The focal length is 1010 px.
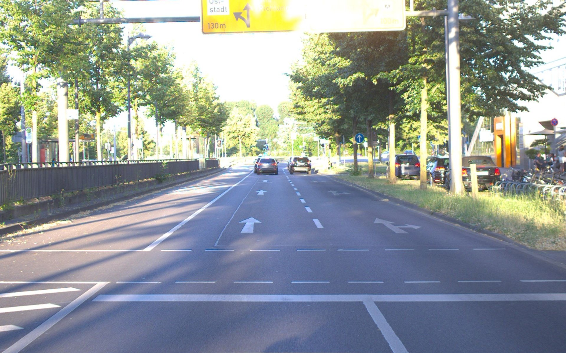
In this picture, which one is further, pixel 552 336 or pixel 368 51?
pixel 368 51

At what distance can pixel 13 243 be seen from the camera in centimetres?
1711

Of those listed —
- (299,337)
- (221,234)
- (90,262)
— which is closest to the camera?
(299,337)

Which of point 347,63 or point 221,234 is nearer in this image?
point 221,234

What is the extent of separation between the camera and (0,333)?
859cm

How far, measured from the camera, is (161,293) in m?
11.2

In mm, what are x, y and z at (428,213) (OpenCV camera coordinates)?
(3797, 1048, 25997)

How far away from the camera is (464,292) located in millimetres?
11155

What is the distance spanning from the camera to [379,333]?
8584mm

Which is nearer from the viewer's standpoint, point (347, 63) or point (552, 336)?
point (552, 336)

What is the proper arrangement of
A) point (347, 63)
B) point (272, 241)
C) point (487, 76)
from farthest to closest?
point (347, 63)
point (487, 76)
point (272, 241)

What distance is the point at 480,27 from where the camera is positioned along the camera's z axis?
115 feet

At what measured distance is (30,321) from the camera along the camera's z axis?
9172 mm

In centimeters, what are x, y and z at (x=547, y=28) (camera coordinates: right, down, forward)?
(934, -502, 3536)

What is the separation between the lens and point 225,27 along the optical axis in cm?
3149

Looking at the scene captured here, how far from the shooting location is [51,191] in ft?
82.9

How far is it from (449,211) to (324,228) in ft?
18.2

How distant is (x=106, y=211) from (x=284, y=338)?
61.0 ft

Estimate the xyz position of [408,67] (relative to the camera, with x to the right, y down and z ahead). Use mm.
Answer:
(4860, -4000, 38621)

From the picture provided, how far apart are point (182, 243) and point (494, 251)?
5131 mm

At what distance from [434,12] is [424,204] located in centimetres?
1165

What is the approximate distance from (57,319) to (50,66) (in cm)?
1891

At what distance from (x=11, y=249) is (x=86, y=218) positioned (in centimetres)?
773
